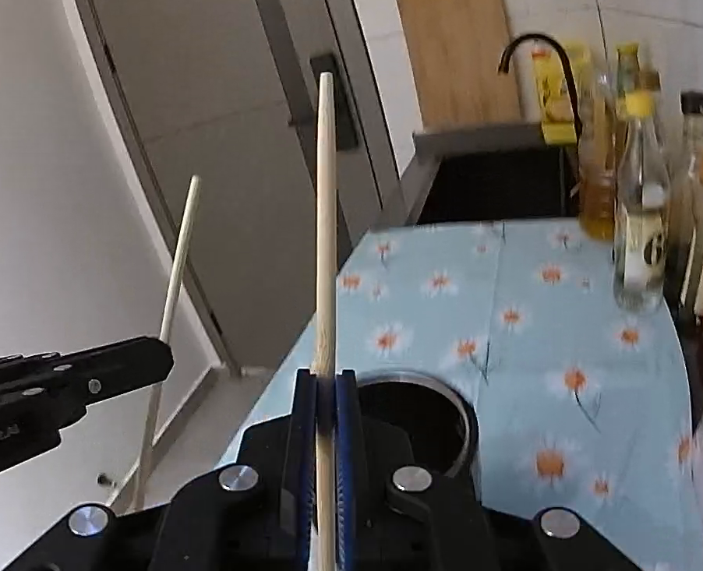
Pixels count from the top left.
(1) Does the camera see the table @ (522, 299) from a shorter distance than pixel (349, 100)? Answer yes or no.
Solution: yes
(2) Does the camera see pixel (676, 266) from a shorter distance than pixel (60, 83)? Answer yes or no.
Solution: yes
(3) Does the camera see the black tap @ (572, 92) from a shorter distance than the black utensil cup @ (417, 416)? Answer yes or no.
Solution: no
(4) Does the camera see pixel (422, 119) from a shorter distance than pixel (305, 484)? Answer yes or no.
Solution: no
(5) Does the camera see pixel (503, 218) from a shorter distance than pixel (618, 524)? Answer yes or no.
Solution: no
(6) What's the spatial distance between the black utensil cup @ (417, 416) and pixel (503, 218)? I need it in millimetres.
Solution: approximately 973 mm
